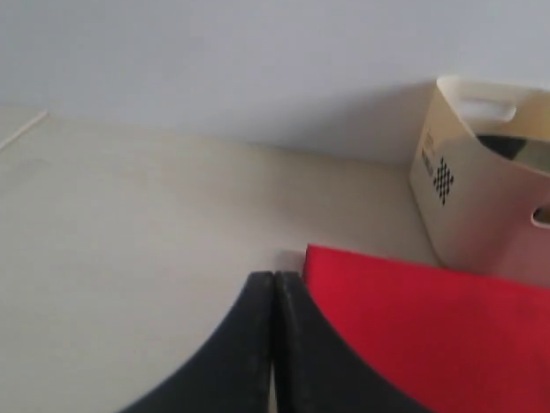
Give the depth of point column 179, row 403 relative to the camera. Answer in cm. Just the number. 6.2
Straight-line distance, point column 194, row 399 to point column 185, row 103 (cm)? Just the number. 54.9
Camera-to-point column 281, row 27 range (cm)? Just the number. 49.9
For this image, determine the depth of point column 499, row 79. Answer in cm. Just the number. 51.7
